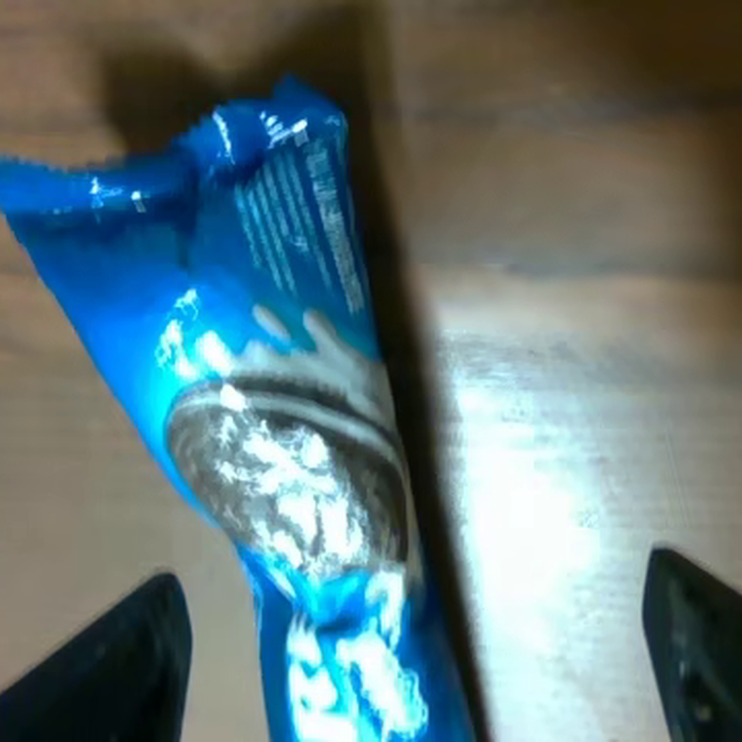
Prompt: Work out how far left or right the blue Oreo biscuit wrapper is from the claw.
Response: 3.1 cm left

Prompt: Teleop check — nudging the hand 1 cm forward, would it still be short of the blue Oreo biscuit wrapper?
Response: yep

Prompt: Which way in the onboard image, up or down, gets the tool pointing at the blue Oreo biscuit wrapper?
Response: up

